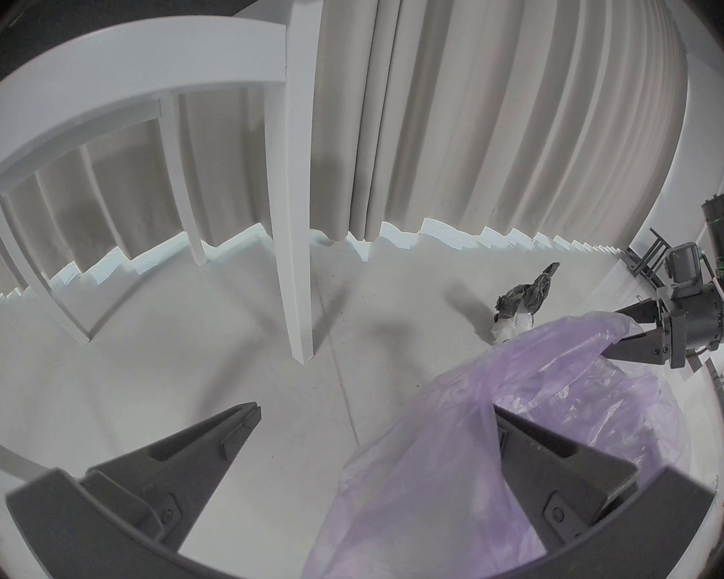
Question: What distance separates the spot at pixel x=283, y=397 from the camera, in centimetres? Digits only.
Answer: 30.2

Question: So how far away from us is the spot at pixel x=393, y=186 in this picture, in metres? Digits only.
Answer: 0.605

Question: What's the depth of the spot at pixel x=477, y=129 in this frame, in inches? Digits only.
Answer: 20.3

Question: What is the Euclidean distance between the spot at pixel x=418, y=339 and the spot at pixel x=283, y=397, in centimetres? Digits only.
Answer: 26.7

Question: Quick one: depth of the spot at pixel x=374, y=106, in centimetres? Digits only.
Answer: 36.7

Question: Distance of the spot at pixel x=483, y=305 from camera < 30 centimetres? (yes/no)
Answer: no

